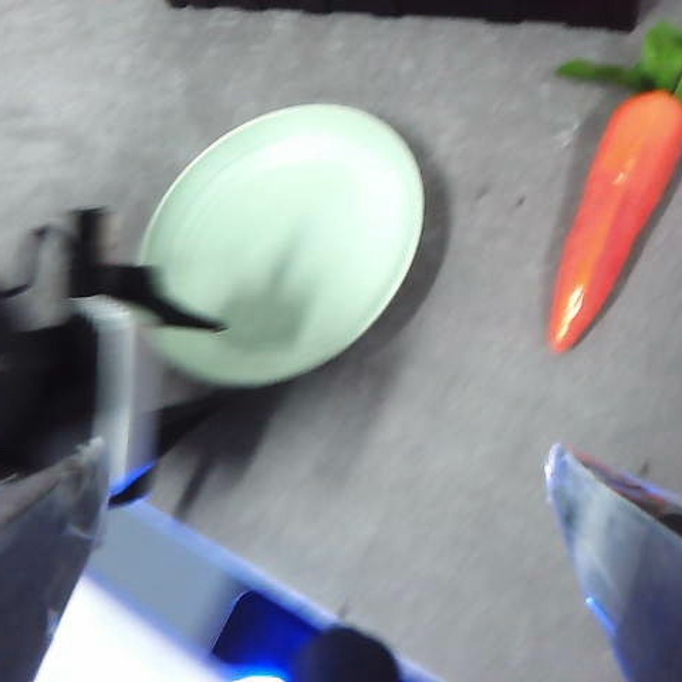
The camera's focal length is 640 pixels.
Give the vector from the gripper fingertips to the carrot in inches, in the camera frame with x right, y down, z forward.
(6.1, -4.9, 7.5)
